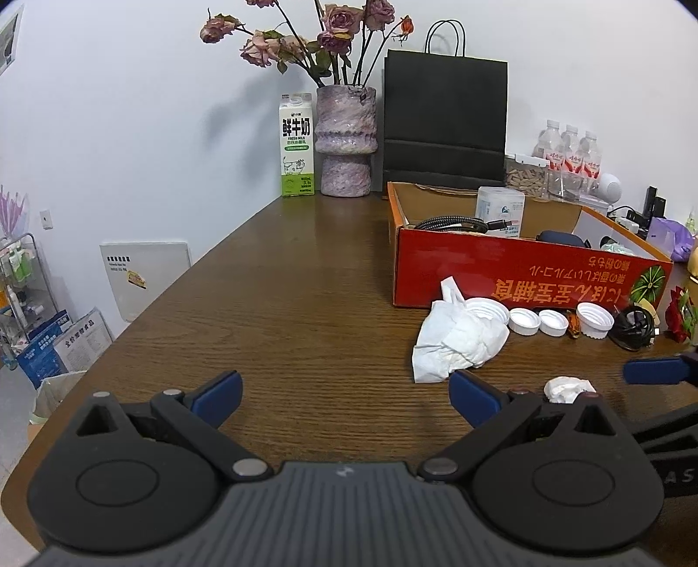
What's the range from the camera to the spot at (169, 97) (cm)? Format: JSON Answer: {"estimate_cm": 70.1}
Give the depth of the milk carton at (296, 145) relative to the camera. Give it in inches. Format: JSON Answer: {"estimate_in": 25.7}
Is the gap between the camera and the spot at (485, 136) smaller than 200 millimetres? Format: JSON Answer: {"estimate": false}
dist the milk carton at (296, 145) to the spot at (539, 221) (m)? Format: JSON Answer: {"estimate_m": 0.508}
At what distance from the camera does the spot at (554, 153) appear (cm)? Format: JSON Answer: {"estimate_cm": 61.2}
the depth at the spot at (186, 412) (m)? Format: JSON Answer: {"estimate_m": 0.080}
